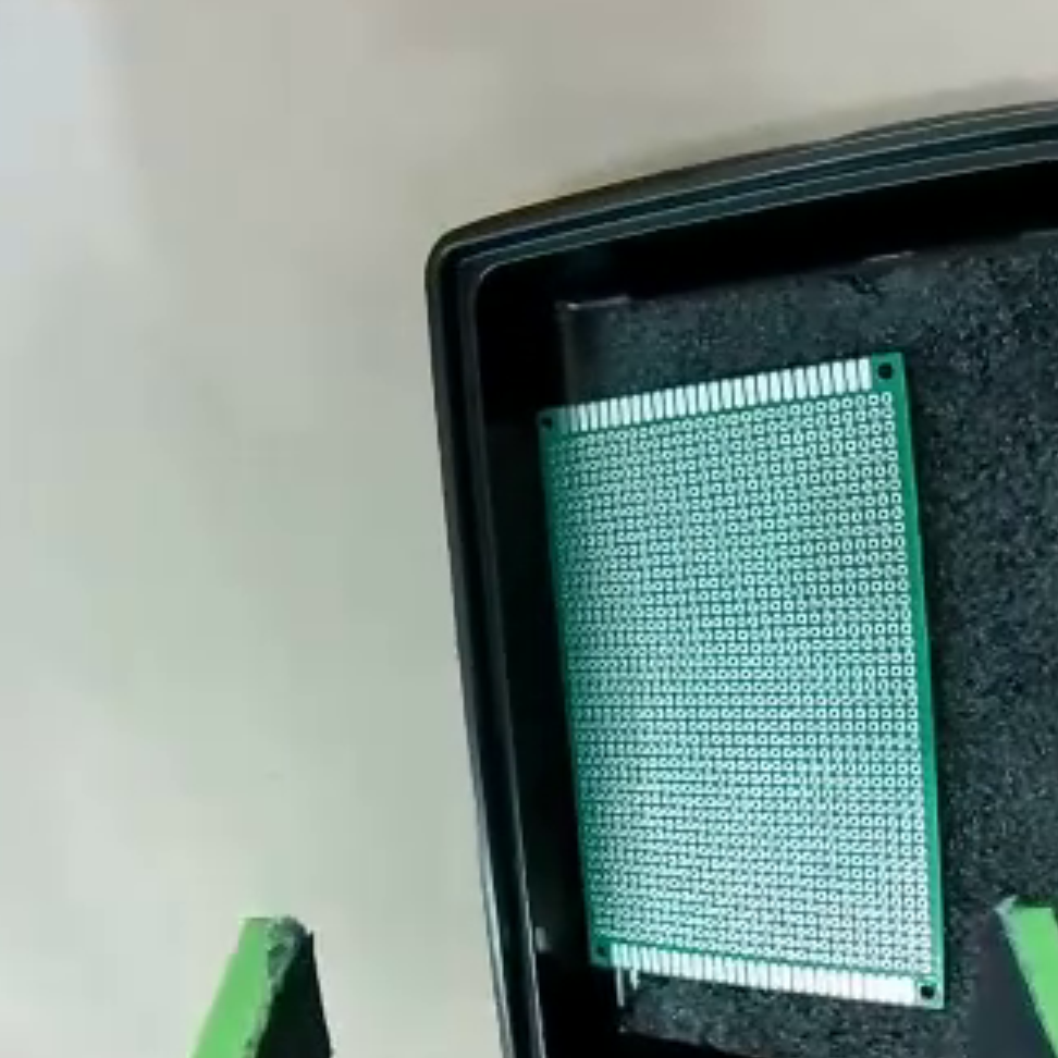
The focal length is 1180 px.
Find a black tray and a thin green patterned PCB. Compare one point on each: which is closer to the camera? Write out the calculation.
Black tray: at (1000, 177), depth ~ 17.9 cm
Thin green patterned PCB: at (729, 520), depth ~ 22.3 cm
Depths: 17.9 < 22.3
Answer: black tray
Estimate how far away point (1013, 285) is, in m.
0.191
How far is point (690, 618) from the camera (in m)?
0.229
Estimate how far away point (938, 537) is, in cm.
20.3
